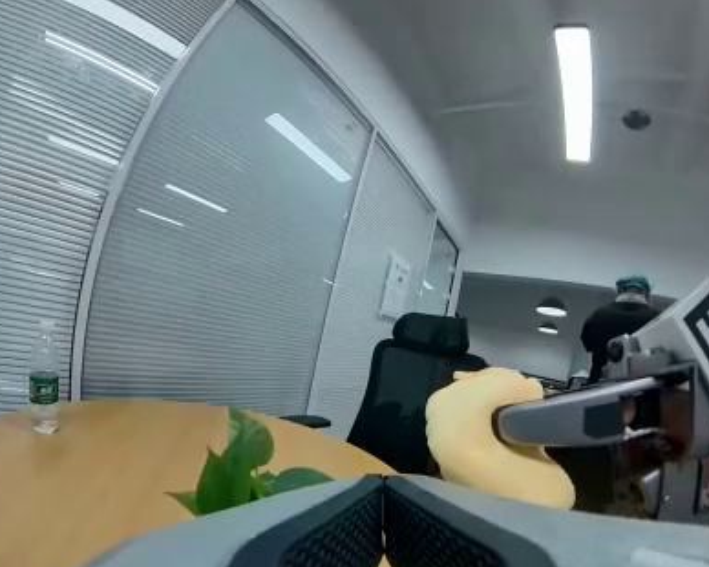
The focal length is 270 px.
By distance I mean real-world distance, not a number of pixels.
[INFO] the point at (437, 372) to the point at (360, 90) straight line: 1.8m
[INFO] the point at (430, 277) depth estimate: 2.8m
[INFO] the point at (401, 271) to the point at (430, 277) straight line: 0.7m
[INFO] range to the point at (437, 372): 1.0m
